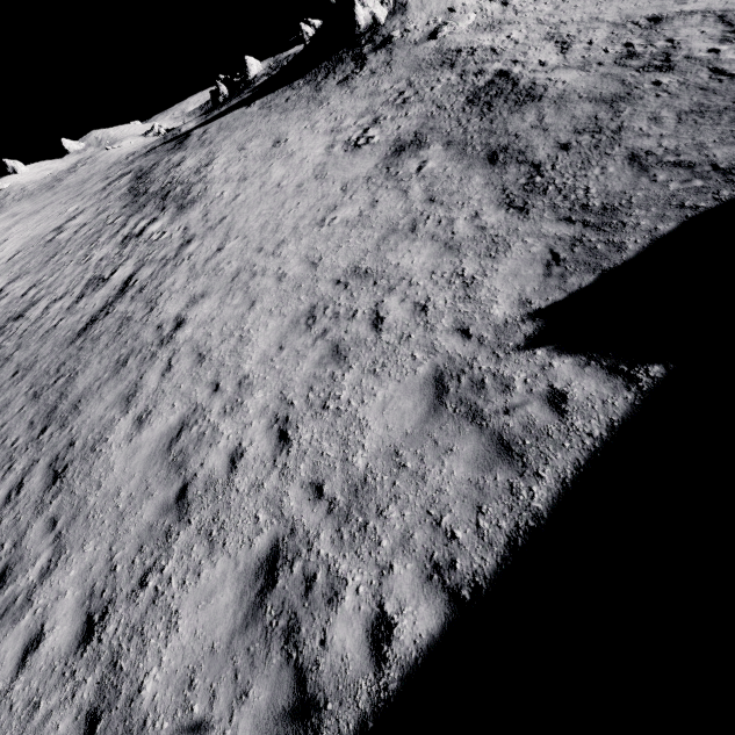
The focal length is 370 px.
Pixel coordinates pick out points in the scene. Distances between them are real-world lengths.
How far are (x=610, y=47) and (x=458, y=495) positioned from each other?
19.3m

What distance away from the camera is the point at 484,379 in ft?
21.7

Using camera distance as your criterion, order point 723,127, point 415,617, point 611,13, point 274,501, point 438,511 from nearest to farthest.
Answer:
point 415,617, point 438,511, point 274,501, point 723,127, point 611,13

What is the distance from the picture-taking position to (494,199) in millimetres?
10403

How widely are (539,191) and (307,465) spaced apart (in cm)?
922

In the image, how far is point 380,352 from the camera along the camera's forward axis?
25.9 ft

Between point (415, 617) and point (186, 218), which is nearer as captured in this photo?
point (415, 617)

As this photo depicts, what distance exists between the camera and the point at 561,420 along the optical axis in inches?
219

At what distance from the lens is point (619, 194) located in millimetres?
8788

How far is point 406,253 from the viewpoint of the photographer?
9.98 meters

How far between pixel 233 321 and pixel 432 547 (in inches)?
315

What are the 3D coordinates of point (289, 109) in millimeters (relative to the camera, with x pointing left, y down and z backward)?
(4872, -16201, -23334)

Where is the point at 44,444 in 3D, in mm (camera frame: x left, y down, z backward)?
(8150, 1939, -9387)

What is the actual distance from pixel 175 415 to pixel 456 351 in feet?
21.3

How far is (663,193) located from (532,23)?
60.4 ft

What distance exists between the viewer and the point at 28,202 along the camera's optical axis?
120 ft

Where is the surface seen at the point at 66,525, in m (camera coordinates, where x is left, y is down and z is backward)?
(6.02, 3.17, -7.45)

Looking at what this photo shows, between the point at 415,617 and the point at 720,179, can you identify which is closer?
the point at 415,617

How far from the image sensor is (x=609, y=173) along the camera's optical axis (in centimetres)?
945

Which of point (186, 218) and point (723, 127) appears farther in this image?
point (186, 218)

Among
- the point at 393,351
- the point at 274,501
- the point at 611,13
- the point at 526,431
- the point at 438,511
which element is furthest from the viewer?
the point at 611,13

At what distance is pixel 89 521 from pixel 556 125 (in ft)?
54.3

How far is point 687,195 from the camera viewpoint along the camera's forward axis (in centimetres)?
789
